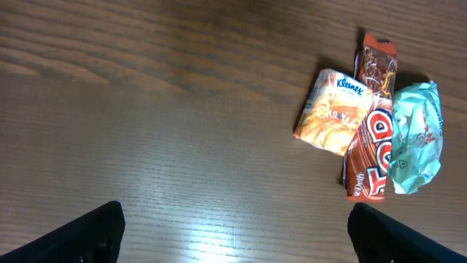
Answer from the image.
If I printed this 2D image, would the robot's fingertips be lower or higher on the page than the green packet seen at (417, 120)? Lower.
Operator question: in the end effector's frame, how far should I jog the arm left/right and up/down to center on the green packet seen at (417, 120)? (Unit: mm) Right by 185mm; down by 22mm.
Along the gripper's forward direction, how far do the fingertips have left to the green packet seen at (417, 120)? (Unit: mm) 149mm.
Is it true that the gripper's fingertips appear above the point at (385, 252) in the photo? Yes.
